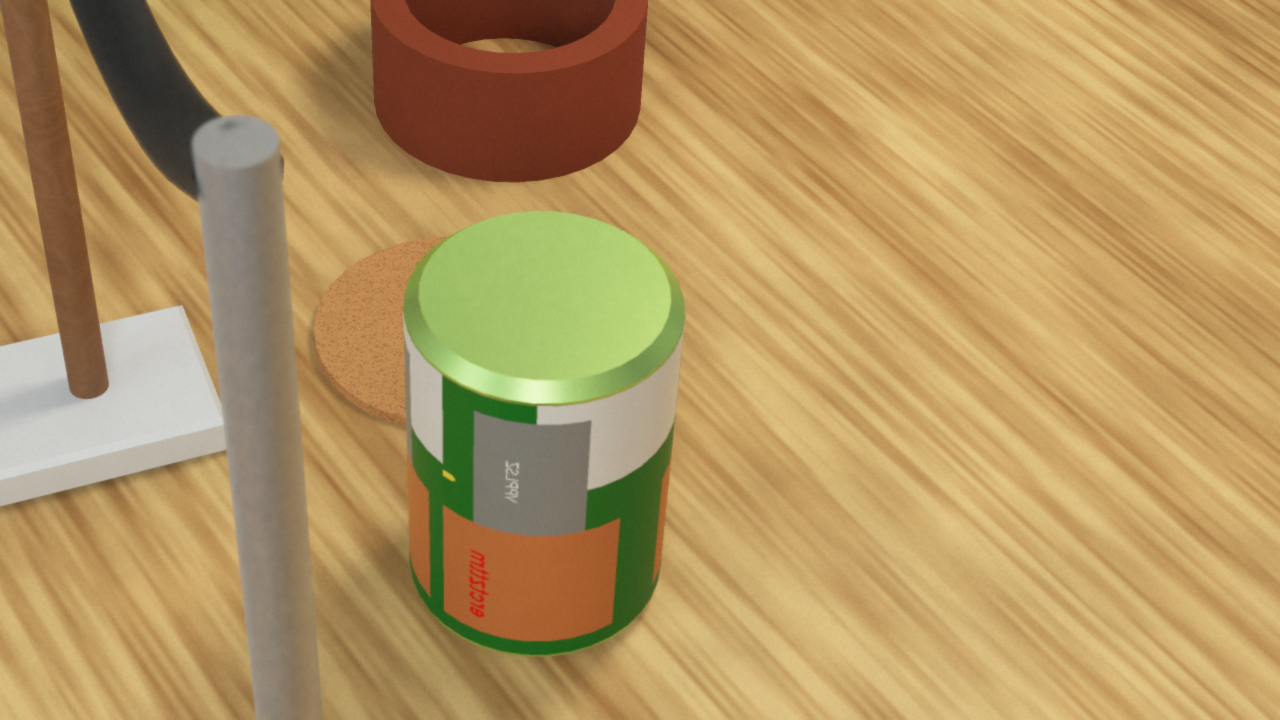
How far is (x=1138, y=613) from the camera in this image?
0.634 metres

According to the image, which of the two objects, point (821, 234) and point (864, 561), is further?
point (821, 234)

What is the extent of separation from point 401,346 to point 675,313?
6.34 inches

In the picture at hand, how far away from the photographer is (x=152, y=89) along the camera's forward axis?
35.5cm

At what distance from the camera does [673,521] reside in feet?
2.132

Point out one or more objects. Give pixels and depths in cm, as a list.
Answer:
- can (539, 429): 54.0 cm

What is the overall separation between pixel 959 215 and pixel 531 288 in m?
0.252

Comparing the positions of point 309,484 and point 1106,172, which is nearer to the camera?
point 309,484

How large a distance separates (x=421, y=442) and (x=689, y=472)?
12.2cm

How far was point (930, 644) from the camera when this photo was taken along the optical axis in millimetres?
621

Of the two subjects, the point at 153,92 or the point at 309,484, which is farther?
the point at 309,484

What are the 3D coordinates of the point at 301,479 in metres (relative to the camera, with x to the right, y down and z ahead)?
(-0.056, 0.020, 0.351)

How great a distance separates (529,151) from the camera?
2.473ft

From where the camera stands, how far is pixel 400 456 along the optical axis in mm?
663

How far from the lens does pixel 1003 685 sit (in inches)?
24.09

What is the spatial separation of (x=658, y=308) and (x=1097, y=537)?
18.2cm

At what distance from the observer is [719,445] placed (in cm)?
67.4

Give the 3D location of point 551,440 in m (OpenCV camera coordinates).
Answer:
(-0.023, 0.021, 0.543)
